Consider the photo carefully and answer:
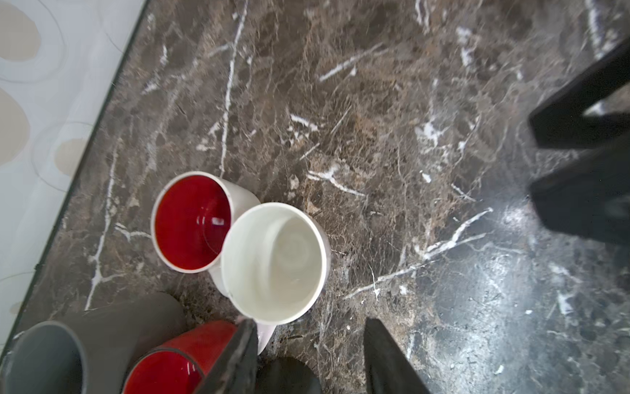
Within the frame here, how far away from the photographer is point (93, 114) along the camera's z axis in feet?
1.238

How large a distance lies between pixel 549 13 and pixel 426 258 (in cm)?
27.9

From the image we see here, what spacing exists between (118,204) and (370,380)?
38.1 cm

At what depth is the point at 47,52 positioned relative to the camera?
31.3cm

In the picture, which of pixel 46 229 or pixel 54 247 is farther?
pixel 46 229

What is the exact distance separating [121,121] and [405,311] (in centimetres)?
43.7

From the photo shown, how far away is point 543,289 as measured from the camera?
234 mm

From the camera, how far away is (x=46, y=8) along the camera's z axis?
0.300 meters

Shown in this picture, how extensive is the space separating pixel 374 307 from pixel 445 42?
0.943 feet

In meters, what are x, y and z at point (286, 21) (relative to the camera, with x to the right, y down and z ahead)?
(-0.038, -0.217, 0.319)

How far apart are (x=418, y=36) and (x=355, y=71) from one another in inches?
3.15

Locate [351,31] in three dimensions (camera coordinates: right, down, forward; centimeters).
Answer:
(4.5, -19.1, 30.0)

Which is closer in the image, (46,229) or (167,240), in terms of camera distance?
(167,240)

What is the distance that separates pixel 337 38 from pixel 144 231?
0.340 meters

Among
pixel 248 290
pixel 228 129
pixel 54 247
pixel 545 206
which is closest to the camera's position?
pixel 545 206

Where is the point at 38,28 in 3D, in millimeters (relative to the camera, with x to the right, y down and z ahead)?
(-350, -199, 300)

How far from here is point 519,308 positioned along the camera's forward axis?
0.772 ft

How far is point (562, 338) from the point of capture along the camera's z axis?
22.7 cm

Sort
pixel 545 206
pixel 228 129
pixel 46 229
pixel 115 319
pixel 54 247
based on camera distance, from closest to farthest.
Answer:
1. pixel 545 206
2. pixel 115 319
3. pixel 228 129
4. pixel 54 247
5. pixel 46 229

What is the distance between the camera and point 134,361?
21.6cm

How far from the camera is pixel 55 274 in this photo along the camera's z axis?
1.096 feet

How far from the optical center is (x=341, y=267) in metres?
0.269

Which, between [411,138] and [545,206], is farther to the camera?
[411,138]
